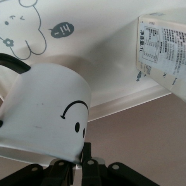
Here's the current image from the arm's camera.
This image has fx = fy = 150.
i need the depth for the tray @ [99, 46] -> about 198 mm
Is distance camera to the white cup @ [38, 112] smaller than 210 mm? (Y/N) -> Y
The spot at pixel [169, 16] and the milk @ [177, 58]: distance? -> about 50 mm
